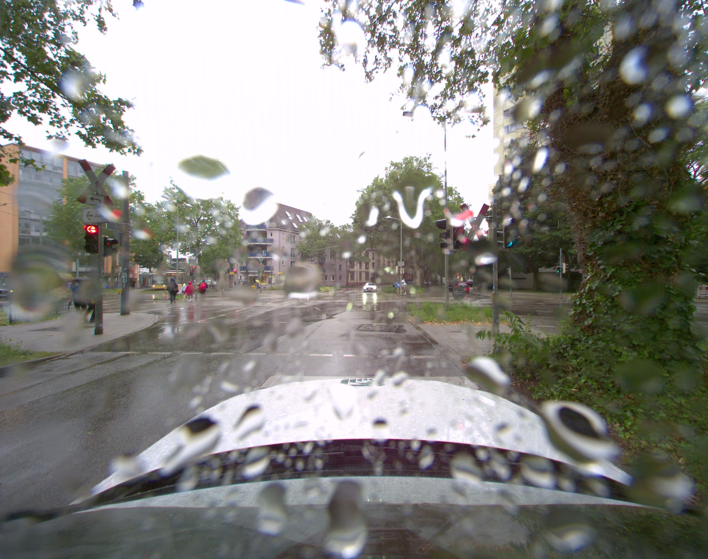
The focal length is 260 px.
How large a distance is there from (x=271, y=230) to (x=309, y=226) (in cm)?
772

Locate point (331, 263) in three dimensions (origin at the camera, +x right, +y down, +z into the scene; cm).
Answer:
(-695, -364, 6771)

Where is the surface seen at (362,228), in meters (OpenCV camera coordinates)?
(0.42, -6.51, 35.18)

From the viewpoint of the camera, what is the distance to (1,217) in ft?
141

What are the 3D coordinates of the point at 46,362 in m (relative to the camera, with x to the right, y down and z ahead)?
(-6.01, 1.61, 5.10)

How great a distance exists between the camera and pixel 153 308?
49.1 ft

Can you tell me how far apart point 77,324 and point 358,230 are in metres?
28.1

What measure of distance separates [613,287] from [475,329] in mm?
32681

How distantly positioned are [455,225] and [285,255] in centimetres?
5130

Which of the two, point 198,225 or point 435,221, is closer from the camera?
point 435,221

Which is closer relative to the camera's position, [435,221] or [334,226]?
[435,221]

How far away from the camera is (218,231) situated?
35.6 m

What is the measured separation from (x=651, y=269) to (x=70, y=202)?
50969mm

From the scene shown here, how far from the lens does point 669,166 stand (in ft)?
9.17

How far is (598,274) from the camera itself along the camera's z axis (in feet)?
123

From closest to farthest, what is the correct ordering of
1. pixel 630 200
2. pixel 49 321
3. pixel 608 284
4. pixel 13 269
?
pixel 49 321
pixel 630 200
pixel 608 284
pixel 13 269

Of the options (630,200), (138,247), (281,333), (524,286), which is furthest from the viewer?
(630,200)

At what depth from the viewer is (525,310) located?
6.57m

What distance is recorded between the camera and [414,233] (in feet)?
116

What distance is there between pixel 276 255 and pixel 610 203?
4930 cm

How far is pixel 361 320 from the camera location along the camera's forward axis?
9623 millimetres

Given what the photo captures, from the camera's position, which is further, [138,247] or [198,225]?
[198,225]

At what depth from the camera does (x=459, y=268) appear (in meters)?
7.15
